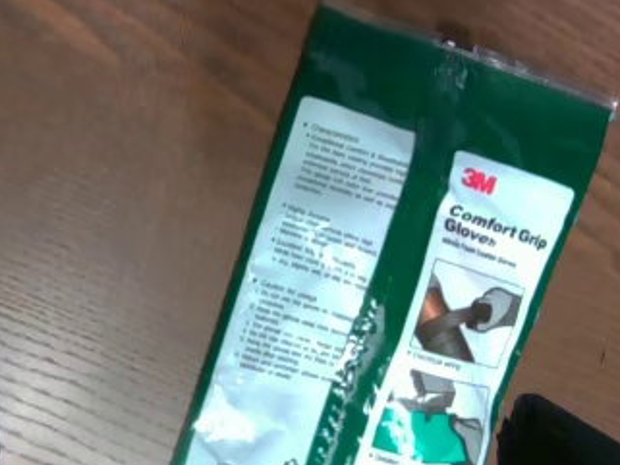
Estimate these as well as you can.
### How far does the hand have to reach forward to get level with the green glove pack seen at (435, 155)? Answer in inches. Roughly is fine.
7

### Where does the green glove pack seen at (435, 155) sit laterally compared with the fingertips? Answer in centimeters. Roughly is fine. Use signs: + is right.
8

